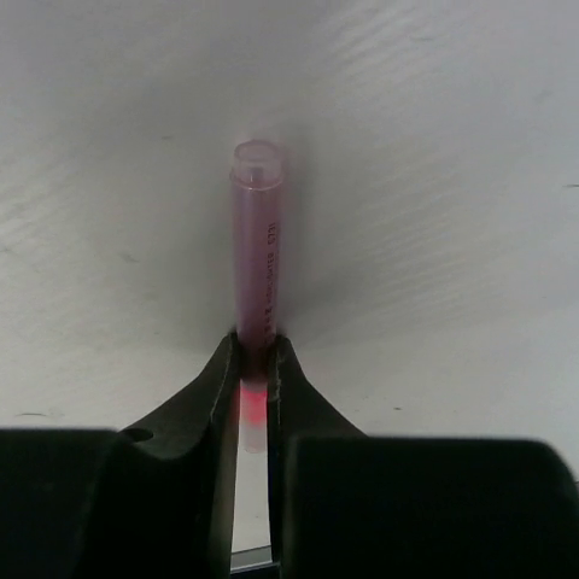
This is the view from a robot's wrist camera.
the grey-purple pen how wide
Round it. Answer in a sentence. To grasp the grey-purple pen, the gripper must open about 1 cm.
